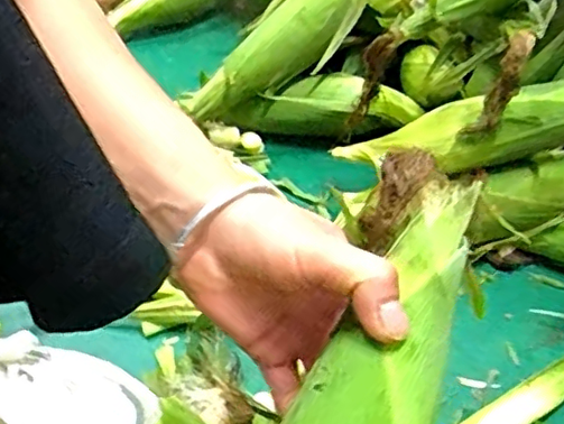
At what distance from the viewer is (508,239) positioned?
1.999 feet

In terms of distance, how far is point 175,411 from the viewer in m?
0.424

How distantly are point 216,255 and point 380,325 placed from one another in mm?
82

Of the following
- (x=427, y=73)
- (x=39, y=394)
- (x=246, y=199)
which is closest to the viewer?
(x=246, y=199)

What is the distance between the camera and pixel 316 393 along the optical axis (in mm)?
277

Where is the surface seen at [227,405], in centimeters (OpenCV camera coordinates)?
(-3.8, 13.5, 46.3)

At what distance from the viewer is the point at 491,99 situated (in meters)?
0.565

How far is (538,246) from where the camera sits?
61.6 centimetres

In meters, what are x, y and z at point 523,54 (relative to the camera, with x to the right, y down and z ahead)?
(0.198, -0.129, 0.545)

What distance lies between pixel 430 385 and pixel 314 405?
0.049m

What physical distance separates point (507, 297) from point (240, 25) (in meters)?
0.498

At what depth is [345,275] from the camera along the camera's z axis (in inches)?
10.91

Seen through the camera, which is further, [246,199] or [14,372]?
[14,372]

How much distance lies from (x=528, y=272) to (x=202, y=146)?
405mm

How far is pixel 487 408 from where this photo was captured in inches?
19.40

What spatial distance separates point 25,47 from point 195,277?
14.8cm

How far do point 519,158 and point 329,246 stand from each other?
1.191ft

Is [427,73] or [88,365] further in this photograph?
[427,73]

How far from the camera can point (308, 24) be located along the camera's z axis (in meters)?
0.696

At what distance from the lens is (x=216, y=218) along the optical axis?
0.991ft

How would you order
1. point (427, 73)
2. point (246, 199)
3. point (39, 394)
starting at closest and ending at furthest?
point (246, 199), point (39, 394), point (427, 73)

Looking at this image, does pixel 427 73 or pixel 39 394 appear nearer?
pixel 39 394

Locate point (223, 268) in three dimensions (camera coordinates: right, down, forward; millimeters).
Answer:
(-27, 26, 307)
